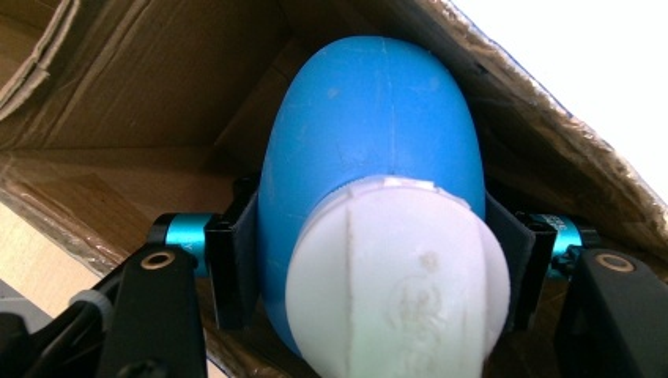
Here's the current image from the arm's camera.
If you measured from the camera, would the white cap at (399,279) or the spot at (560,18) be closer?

The white cap at (399,279) is in front.

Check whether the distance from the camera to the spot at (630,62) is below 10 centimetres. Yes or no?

No.

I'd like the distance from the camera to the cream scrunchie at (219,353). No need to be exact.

I can't tell, because I don't see any cream scrunchie.

